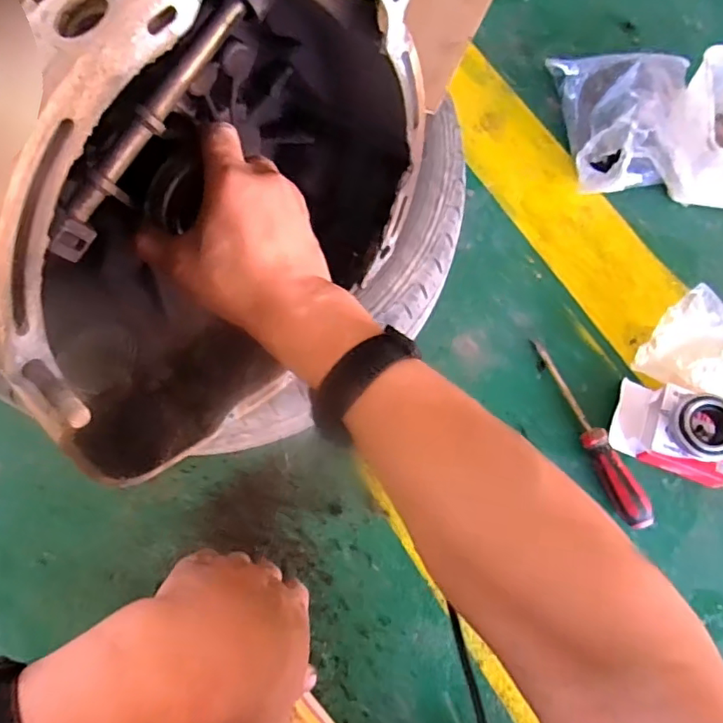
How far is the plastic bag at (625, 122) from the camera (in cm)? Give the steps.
Opposite edges: (544, 65), (689, 65)
Actual size across the line of sight: about 18.2 cm
Size in pixels = 689 - 544 = 145 px
Focal length: about 550 px
Depth = focal length * actual size / size in pixels = 550 * 18.2 / 145 = 69.0 cm
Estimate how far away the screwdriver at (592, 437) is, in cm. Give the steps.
Opposite edges: (529, 340), (649, 527)
Actual size across the line of sight: about 24.0 cm
Size in pixels = sqrt((649 - 529)^2 + (527 - 340)^2) = 222 px
Depth = focal length * actual size / size in pixels = 550 * 24.0 / 222 = 59.5 cm
